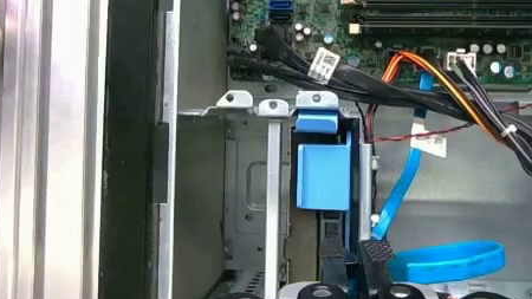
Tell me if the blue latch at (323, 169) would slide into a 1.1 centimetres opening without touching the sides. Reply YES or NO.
NO

